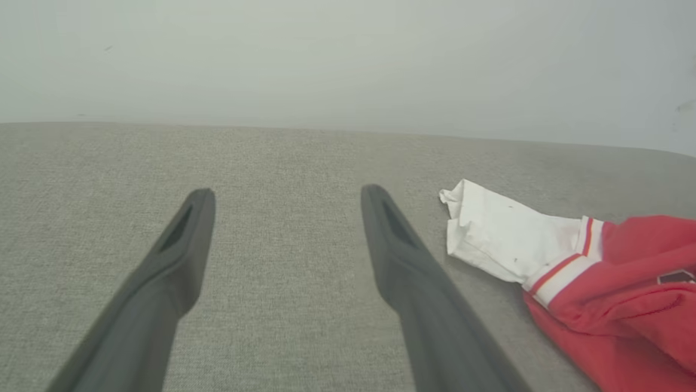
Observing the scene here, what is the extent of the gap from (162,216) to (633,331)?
1.018 feet

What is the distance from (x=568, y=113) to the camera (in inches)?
28.17

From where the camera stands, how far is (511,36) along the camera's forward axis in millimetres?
604

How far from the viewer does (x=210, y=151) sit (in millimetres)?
369

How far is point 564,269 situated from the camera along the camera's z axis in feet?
0.82

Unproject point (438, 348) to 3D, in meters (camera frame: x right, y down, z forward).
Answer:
(0.015, 0.026, 0.066)

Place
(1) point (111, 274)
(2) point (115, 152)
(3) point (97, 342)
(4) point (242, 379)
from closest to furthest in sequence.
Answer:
(3) point (97, 342) → (4) point (242, 379) → (1) point (111, 274) → (2) point (115, 152)

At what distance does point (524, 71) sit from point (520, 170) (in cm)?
30.6

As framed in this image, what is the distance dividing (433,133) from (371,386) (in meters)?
0.54

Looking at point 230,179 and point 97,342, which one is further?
point 230,179

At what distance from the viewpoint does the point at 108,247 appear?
24.2 cm

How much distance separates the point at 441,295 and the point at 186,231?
0.06m

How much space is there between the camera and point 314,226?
29.4cm

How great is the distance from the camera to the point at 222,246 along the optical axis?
0.854 feet

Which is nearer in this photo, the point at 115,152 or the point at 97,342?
the point at 97,342

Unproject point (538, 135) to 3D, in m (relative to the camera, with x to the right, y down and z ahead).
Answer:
(0.357, -0.116, 0.732)

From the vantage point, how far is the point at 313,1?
1.674 ft

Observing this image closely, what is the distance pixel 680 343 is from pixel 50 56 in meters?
0.72

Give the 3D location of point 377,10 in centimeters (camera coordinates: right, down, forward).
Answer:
(4.4, -27.4, 53.6)

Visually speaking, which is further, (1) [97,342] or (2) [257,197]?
(2) [257,197]

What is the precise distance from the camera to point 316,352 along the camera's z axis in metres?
0.21

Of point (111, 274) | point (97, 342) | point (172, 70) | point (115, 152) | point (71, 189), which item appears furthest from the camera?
point (172, 70)

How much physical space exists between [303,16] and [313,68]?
0.08 meters
